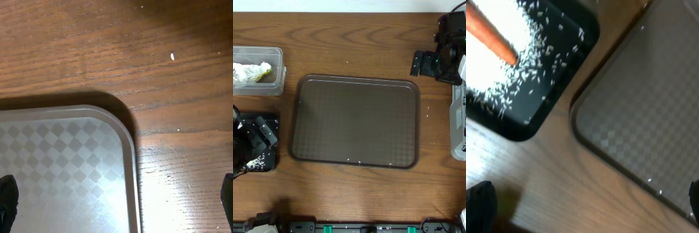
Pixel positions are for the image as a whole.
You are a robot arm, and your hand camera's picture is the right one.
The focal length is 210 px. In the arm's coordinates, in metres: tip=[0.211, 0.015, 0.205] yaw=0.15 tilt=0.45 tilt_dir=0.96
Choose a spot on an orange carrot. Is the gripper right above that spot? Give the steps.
Orange carrot: pixel (474, 29)
Spot straight below the gripper: (543, 122)
Offset right in the picture: about -0.077 m
Offset up in the picture: about 0.111 m
Picture right, in the arm's axes = (cos(yaw), sin(yaw)) = (cos(0.15), sin(0.15)) = (0.989, 0.149)
Picture up, in the arm's axes = (-sin(yaw), cos(yaw)) = (-0.149, 0.989)
Move = offset right * picture right + offset up * picture up = -0.077 * (0.989, 0.149) + 0.111 * (-0.149, 0.989) = (-0.093, 0.098) m
New position = tip + move = (0.211, 0.015) + (-0.093, 0.098) = (0.118, 0.113) m
Length of the move = sqrt((-0.093)^2 + 0.098^2) = 0.135 m
Lined up (within 0.02 m)? 0.135 >= 0.02, so no
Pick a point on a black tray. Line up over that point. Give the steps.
Black tray: pixel (568, 38)
Spot straight below the gripper: (543, 122)
Offset right in the picture: about 0.035 m
Offset up in the picture: about 0.114 m
Picture right, in the arm's axes = (cos(yaw), sin(yaw)) = (cos(0.15), sin(0.15)) = (0.989, 0.149)
Picture up, in the arm's axes = (-sin(yaw), cos(yaw)) = (-0.149, 0.989)
Move = offset right * picture right + offset up * picture up = 0.035 * (0.989, 0.149) + 0.114 * (-0.149, 0.989) = (0.018, 0.118) m
New position = tip + move = (0.211, 0.015) + (0.018, 0.118) = (0.229, 0.133) m
Length of the move = sqrt(0.018^2 + 0.118^2) = 0.119 m
Lined up to begin with (within 0.02 m)? 0.119 >= 0.02, so no
